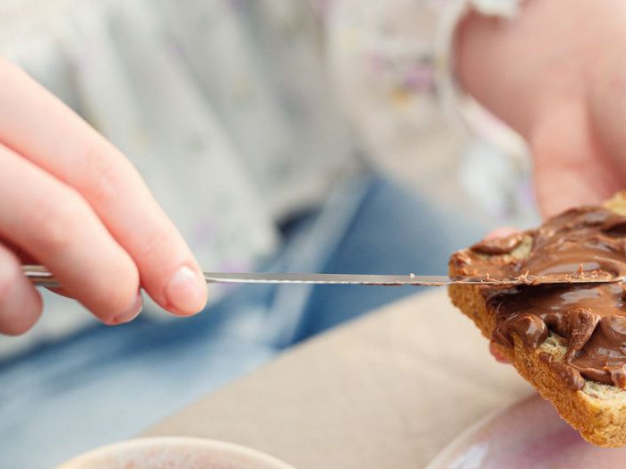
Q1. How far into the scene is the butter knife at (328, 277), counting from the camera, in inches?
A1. Roughly 16.8 inches.

